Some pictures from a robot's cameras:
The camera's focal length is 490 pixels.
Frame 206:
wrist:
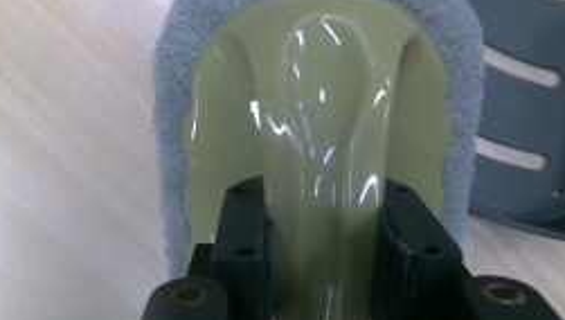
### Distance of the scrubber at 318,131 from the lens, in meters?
0.088

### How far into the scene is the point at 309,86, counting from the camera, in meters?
0.088

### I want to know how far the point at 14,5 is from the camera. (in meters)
0.229

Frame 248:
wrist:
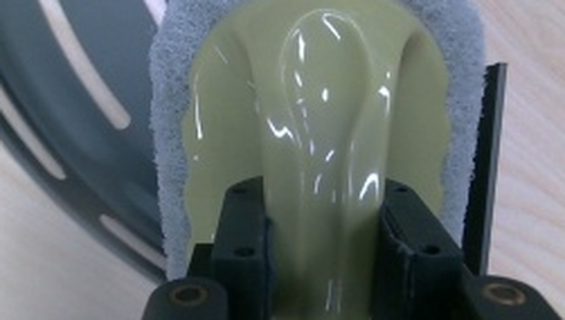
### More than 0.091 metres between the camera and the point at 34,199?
Yes.

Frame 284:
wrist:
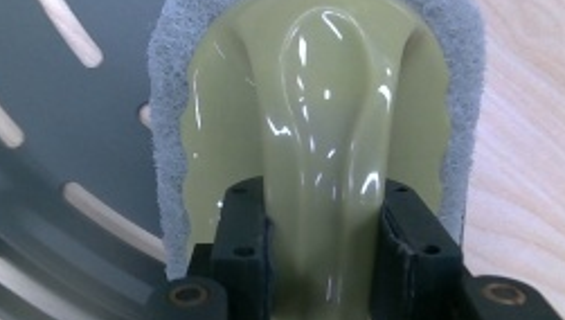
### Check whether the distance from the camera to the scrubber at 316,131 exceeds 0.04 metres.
Yes.

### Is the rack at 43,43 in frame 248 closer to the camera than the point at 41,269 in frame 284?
No.

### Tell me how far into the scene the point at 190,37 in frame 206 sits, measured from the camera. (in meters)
0.103

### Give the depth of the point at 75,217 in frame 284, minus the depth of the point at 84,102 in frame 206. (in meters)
-0.056

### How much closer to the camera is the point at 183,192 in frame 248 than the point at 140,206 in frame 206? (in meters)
0.119

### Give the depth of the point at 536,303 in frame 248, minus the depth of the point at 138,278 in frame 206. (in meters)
-0.172

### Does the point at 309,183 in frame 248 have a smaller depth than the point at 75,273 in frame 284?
Yes.

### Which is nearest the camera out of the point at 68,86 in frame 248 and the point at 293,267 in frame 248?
point at 293,267 in frame 248

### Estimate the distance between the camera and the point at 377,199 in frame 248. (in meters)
0.091

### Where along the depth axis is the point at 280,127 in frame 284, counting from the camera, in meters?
0.087

